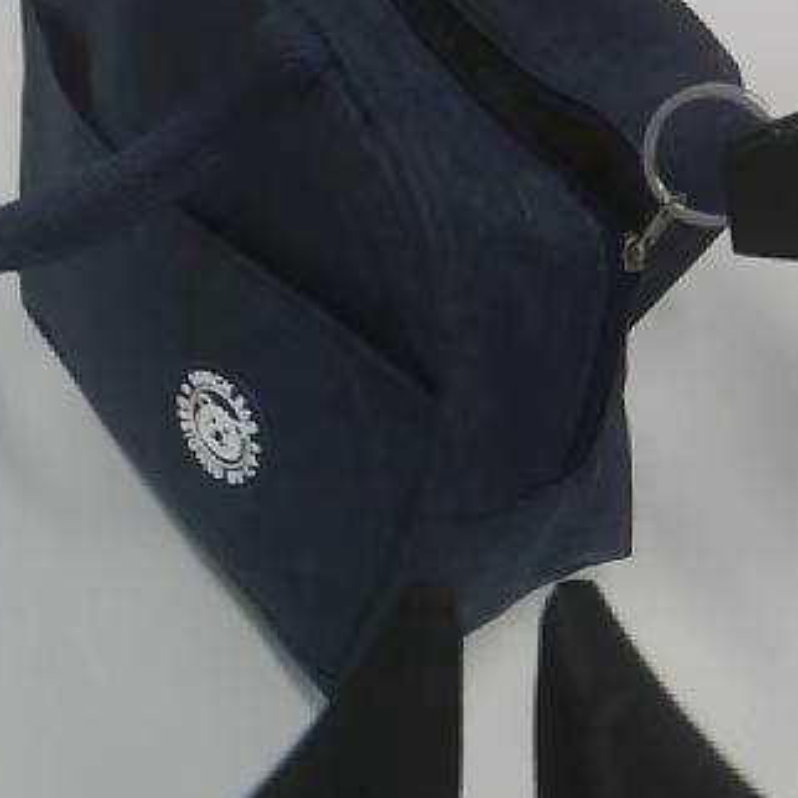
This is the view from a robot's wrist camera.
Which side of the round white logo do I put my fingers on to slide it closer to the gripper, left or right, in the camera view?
left
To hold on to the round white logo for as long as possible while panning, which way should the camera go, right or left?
left
